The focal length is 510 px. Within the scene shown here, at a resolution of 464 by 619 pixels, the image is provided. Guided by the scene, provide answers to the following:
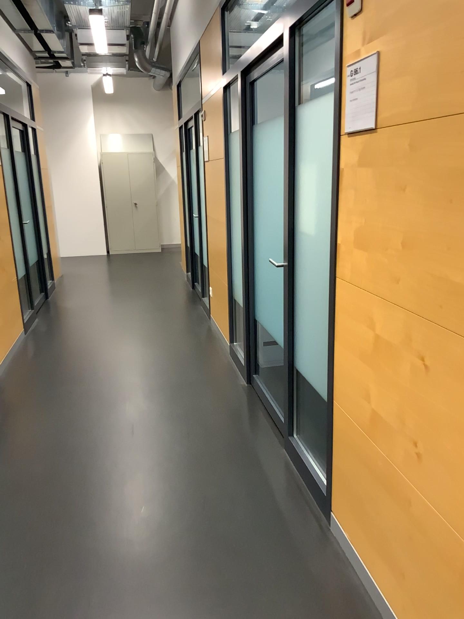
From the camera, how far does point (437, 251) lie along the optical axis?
1262 millimetres

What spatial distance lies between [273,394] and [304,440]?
65cm

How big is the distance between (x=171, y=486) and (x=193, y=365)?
5.31ft

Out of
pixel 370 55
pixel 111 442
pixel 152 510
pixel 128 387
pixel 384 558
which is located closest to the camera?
pixel 370 55

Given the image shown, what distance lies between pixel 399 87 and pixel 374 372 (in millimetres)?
850

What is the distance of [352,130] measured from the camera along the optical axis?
1.67 metres

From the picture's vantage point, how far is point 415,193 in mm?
1334

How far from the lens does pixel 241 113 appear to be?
3.19m

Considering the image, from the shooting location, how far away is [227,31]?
4.24 meters

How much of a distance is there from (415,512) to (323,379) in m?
0.80

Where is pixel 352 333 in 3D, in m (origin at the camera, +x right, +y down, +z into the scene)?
(0.43, 0.11, 1.81)

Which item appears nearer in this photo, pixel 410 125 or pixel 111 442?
pixel 410 125

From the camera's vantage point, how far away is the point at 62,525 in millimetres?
2232

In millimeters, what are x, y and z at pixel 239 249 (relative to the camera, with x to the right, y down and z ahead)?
(56, -361, 3457)

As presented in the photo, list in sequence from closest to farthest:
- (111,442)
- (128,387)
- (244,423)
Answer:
(111,442)
(244,423)
(128,387)

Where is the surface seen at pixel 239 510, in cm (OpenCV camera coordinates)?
(4, 93, 230)

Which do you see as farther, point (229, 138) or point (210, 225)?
point (210, 225)

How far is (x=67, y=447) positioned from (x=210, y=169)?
2.78m

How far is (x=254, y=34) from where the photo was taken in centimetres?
384

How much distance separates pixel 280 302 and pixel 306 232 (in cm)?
75

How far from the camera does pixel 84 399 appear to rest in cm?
348

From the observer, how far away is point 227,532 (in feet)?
7.09

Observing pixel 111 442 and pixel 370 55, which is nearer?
pixel 370 55
